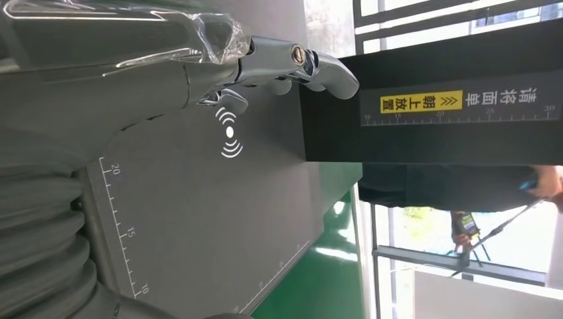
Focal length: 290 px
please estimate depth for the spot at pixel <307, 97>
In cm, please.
41.4 centimeters
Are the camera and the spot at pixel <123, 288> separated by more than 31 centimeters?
no
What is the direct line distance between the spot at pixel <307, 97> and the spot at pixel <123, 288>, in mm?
316 millimeters
